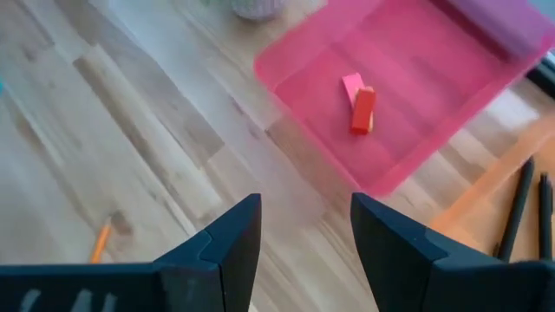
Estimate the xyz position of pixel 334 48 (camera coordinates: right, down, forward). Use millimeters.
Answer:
(64, -138, 355)

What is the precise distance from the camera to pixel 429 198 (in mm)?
312

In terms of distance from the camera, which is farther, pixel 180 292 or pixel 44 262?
pixel 44 262

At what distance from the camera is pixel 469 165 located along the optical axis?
31.7 centimetres

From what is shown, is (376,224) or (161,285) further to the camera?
(376,224)

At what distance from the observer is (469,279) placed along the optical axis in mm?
49

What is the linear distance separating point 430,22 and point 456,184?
0.205m

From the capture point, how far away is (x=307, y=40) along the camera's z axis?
32.5 centimetres

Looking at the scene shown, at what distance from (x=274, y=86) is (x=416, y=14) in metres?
0.205

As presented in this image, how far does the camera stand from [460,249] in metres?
0.064

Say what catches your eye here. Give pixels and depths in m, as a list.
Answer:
- pink bin [451, 96]: 0.333 m
- red eraser [363, 107]: 0.312 m

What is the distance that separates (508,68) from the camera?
32.8cm

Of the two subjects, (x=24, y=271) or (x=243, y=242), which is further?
(x=243, y=242)

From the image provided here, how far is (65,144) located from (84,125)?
33 mm

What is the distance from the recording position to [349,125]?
1.093 feet

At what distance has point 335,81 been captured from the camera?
34.6 cm

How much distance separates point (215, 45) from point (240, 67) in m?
0.047

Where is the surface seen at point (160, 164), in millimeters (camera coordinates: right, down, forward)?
(-146, 8, 336)
